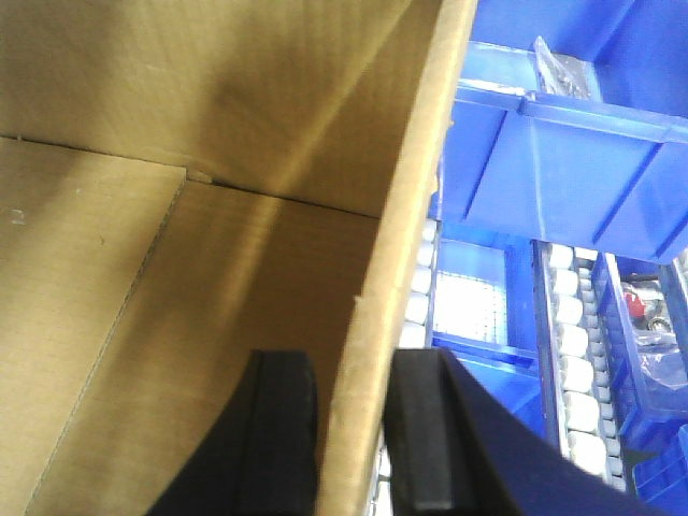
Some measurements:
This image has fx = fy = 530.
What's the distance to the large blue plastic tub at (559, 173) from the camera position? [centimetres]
49.1
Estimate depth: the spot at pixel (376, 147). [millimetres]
284
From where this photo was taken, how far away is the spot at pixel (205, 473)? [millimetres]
73
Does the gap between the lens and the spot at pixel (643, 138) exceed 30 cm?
Yes.
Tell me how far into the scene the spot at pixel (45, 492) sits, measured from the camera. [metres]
0.246
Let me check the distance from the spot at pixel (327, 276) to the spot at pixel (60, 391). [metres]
0.151
